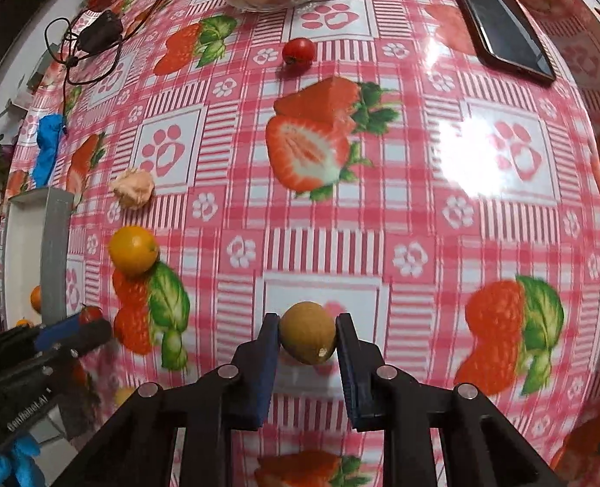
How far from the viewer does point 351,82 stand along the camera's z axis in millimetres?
151

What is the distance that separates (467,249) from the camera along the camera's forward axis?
0.129 metres

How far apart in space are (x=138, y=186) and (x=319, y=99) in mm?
135

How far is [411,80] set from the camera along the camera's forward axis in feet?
0.469

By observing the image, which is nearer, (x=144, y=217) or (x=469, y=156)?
(x=469, y=156)

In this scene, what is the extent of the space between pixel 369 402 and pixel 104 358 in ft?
0.762

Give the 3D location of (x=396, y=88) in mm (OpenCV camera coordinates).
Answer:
(62, -102, 145)

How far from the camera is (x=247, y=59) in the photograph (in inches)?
6.69

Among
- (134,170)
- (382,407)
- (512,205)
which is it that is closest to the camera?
(382,407)

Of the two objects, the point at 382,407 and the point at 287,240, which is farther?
the point at 287,240

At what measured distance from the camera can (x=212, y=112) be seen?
0.559 ft

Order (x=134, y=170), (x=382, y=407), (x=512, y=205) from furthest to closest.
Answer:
1. (x=134, y=170)
2. (x=512, y=205)
3. (x=382, y=407)

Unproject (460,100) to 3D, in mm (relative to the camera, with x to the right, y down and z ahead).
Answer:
(105, -97, 135)

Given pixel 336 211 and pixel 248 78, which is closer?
pixel 336 211

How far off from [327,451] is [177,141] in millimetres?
239

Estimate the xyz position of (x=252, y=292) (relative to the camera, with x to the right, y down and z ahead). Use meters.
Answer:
(-0.028, 0.029, 0.151)

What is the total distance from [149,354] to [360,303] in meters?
0.158

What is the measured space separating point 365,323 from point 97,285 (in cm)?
21.8

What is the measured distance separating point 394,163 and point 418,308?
82 millimetres

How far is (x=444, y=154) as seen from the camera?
0.445 feet

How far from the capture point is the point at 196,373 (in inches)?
6.12

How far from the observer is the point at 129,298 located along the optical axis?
0.174m

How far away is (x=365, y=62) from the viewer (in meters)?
0.150
